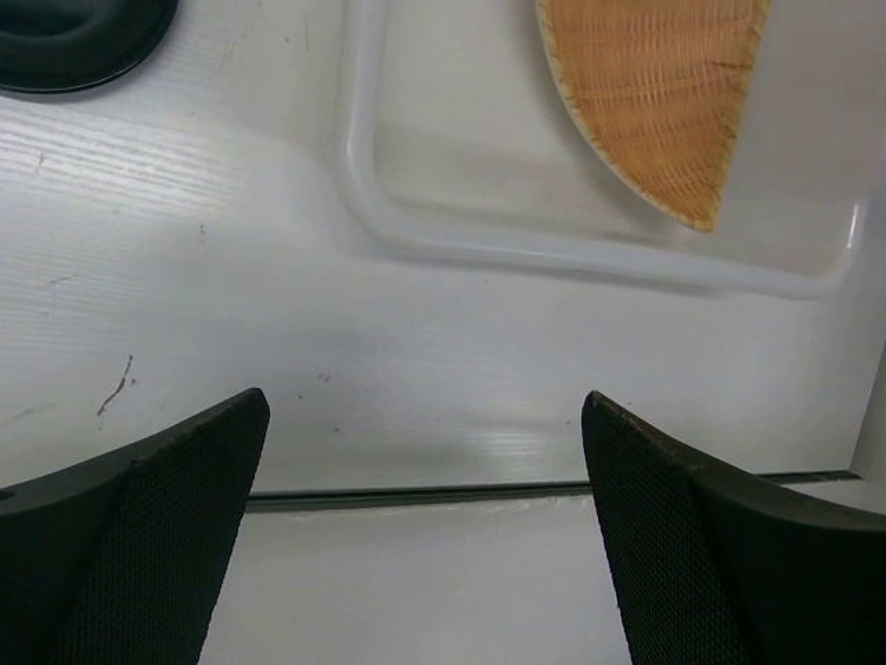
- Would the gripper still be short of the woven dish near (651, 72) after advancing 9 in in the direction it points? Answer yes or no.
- Yes
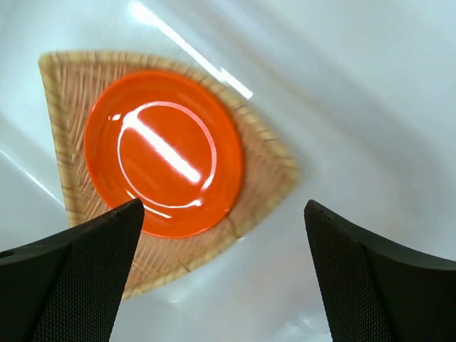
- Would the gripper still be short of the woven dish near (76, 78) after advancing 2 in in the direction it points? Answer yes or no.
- Yes
